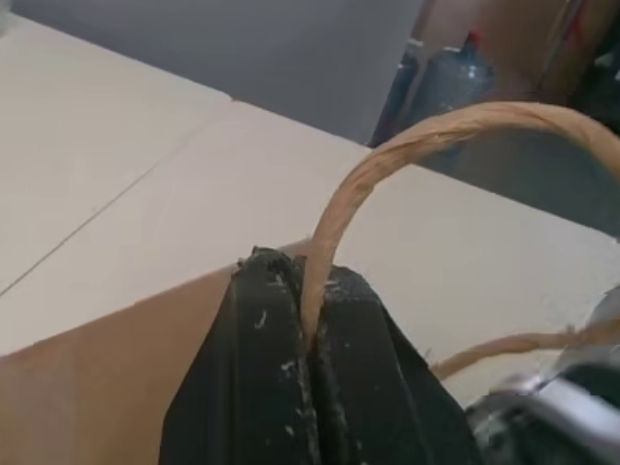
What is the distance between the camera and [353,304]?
0.077 meters

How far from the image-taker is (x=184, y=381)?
0.070m

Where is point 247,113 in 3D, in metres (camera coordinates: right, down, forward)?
(-0.062, -0.117, 0.608)

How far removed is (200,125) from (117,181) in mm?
135

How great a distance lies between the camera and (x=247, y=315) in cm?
7.4

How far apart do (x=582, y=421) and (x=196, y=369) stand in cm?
12.0

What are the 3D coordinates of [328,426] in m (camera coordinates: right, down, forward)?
(0.002, 0.019, 0.063)

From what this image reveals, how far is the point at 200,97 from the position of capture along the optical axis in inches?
24.09

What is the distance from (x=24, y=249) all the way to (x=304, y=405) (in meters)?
0.345

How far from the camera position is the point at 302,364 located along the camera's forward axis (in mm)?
67

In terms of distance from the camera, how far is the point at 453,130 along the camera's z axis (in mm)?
76

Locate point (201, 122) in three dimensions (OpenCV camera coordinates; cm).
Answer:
(-10.0, -10.1, 56.6)

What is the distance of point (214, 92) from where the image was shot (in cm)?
63.1

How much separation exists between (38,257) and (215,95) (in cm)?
31.4

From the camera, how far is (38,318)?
1.059 feet

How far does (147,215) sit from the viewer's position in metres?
0.425
